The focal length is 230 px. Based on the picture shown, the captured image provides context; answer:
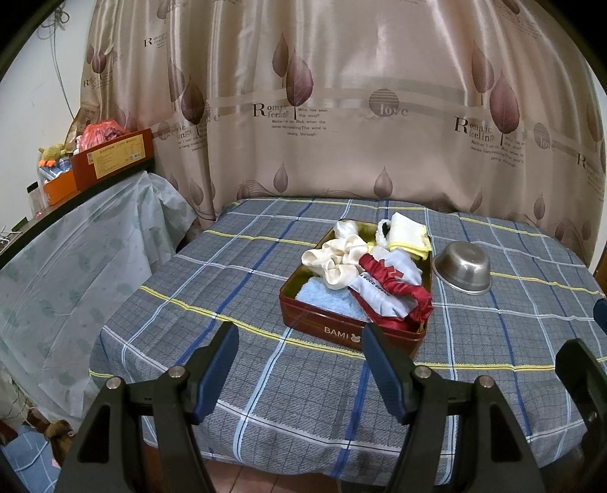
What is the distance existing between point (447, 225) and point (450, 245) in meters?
0.162

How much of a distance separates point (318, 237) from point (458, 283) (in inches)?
10.96

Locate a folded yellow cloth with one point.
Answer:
(409, 235)

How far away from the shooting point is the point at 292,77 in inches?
18.15

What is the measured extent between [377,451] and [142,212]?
0.933 meters

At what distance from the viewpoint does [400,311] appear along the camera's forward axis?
0.752 feet

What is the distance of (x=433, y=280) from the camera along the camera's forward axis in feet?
1.088

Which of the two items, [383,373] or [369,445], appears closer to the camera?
[383,373]

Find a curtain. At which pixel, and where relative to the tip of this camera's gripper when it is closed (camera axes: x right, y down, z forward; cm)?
[341,113], offset (10.6, -40.4, 36.1)

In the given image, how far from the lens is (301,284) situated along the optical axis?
1.020 feet

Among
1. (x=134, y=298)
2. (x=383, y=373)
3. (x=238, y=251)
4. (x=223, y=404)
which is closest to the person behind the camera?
(x=383, y=373)

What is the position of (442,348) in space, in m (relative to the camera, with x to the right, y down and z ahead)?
(0.174, 0.105, 0.230)

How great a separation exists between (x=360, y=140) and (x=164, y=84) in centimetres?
72.0

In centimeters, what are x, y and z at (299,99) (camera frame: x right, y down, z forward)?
(0.1, -41.7, 49.5)

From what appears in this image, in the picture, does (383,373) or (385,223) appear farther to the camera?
(385,223)

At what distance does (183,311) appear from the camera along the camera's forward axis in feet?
1.027

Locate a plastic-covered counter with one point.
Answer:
(76, 242)

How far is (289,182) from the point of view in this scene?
0.639m

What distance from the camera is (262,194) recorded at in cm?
69.3

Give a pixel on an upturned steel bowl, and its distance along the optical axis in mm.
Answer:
(462, 267), 309 mm

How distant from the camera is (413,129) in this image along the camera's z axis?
45.7cm

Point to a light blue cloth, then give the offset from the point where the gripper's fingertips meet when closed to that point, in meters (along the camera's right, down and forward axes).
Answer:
(326,298), offset (0.034, 0.009, 0.149)

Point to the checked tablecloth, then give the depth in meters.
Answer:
(235, 280), 0.369 meters
